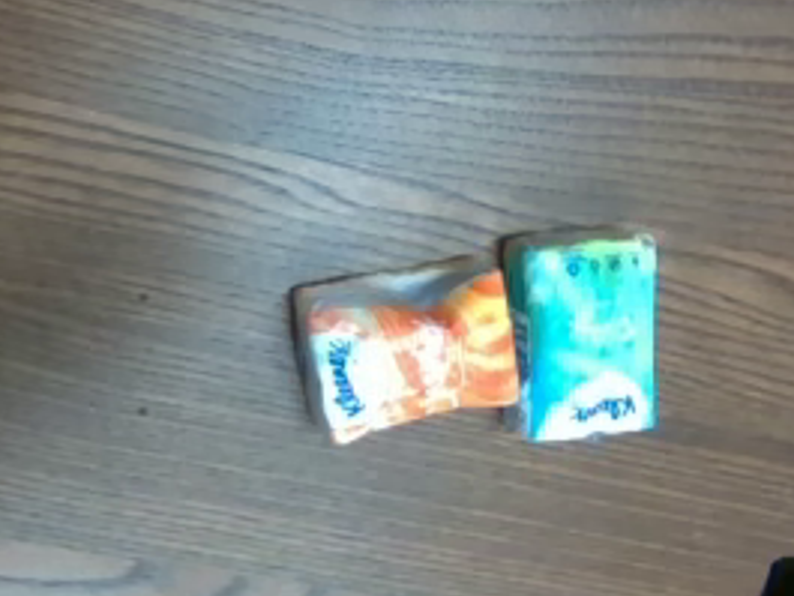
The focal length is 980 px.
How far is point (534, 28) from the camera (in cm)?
36.6
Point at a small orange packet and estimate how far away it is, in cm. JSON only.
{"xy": [405, 330], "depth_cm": 34.1}
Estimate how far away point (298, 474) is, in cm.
37.4
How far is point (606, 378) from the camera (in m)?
0.354
